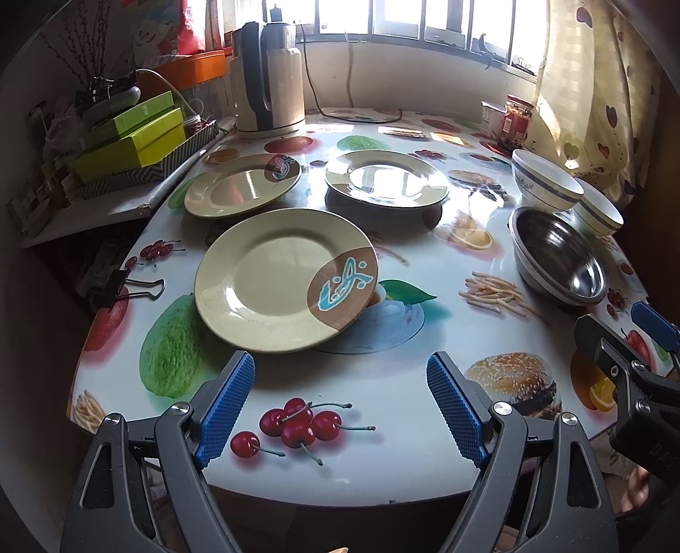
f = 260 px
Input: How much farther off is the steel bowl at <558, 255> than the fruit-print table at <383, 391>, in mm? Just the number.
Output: 65
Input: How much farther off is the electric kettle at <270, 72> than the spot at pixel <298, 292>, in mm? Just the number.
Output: 131
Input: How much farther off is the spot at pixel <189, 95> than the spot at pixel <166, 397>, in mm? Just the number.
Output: 267
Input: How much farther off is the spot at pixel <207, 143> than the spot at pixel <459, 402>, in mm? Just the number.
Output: 382
